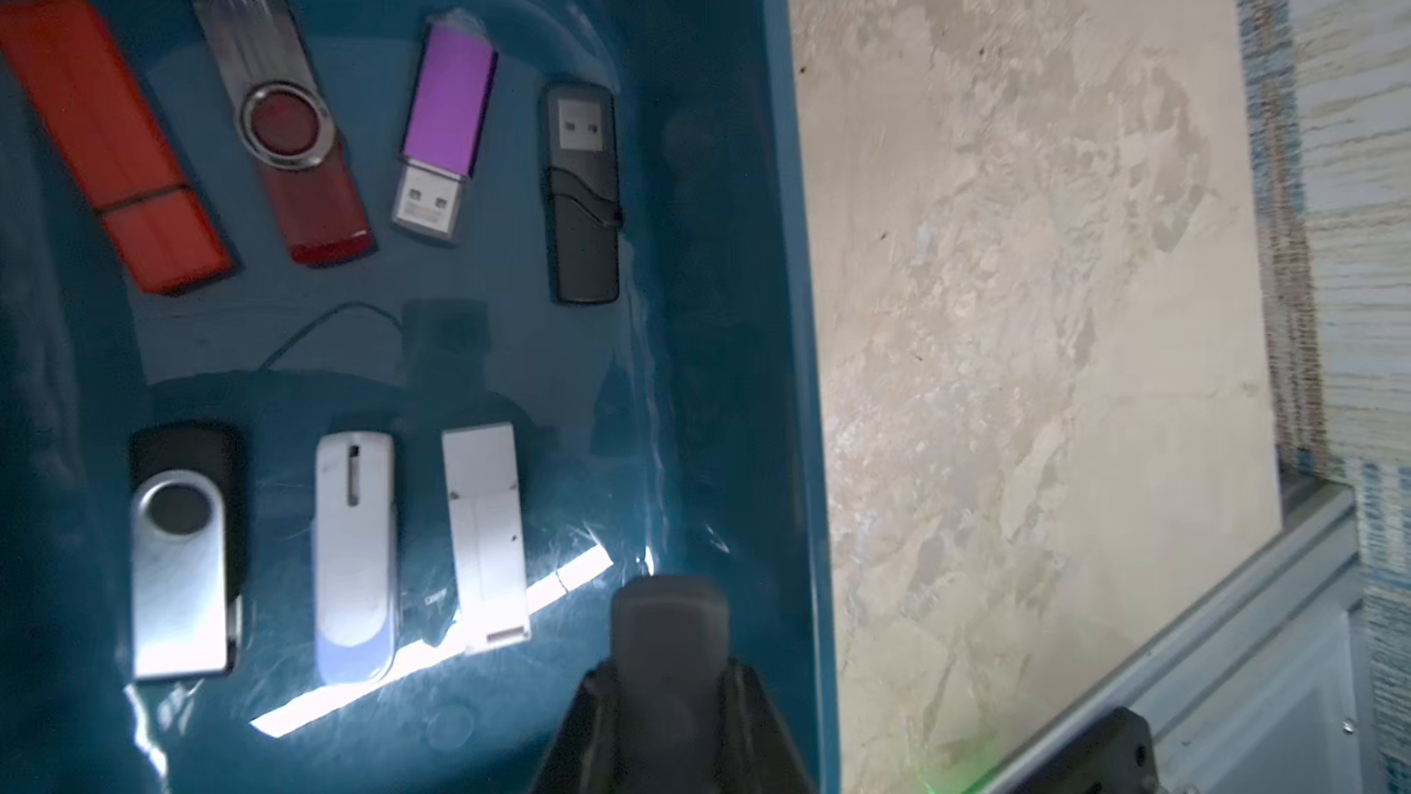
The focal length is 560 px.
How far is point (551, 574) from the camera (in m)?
0.158
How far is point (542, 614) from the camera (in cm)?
15.8
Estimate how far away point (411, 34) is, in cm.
13.3
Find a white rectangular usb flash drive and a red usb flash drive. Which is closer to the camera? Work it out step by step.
White rectangular usb flash drive: pixel (352, 534), depth ≈ 13.3 cm
Red usb flash drive: pixel (52, 37), depth ≈ 10.9 cm
Comparison: 10.9 < 13.3
Closer to the camera: red usb flash drive
